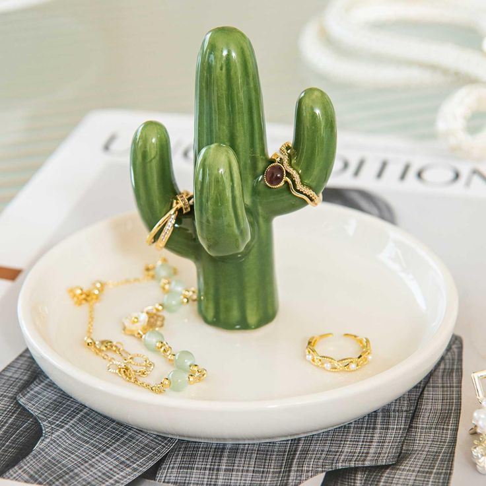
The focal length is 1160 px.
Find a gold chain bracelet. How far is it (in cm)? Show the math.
Location: (143, 331)
Endpoints: (117, 281), (176, 391)
Apparent size = √((176 − 117)² + (391 − 281)²) = 125 px
Actual size ≈ 3.6 cm
Distance from the camera = focal length × actual size / apparent size = 1160 × 3.6 / 125 = 33.4 cm
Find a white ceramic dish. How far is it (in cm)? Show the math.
Location: (269, 356)
Endpoints: (28, 339), (454, 316)
Apparent size = √((454 − 28)² + (339 − 316)²) = 427 px
Actual size ≈ 12.6 cm
Distance from the camera = focal length × actual size / apparent size = 1160 × 12.6 / 427 = 34.2 cm
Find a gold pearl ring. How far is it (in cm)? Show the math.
Location: (339, 362)
Endpoints: (306, 354), (371, 356)
Apparent size = √((371 − 306)² + (356 − 354)²) = 65 px
Actual size ≈ 1.8 cm
Distance from the camera = focal length × actual size / apparent size = 1160 × 1.8 / 65 = 32.1 cm
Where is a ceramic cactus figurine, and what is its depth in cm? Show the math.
Location: (232, 180)
Endpoints: (224, 325), (240, 32)
Apparent size = √((240 − 224)² + (325 − 32)²) = 293 px
Actual size ≈ 8.2 cm
Distance from the camera = focal length × actual size / apparent size = 1160 × 8.2 / 293 = 32.5 cm
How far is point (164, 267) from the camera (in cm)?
37.3
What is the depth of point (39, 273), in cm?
35.4
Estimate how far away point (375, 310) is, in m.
0.351
